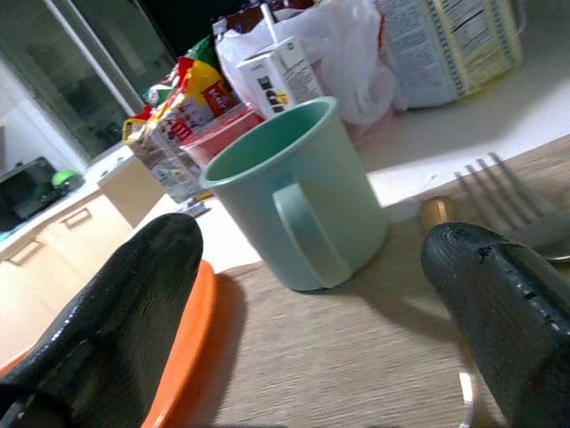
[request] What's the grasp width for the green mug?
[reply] ~7.3 cm.
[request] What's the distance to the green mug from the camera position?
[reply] ~14.5 cm.
